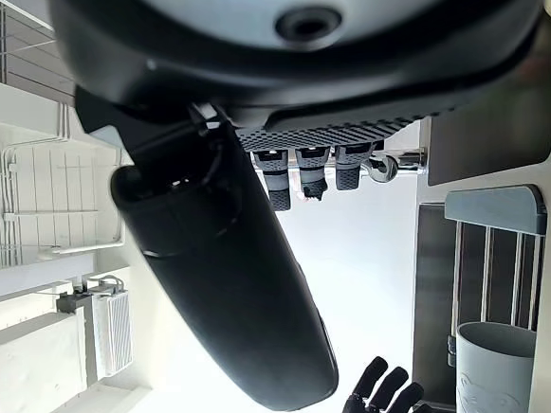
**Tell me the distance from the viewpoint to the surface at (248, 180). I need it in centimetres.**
6 centimetres, roughly.

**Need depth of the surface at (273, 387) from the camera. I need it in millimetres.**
I'd say 76 millimetres.

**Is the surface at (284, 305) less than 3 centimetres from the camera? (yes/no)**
no

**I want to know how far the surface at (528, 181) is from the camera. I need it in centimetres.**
Roughly 20 centimetres from the viewpoint.

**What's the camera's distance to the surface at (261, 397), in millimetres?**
Its depth is about 77 millimetres.

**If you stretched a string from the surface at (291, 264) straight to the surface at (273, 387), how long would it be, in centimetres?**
Just about 4 centimetres.

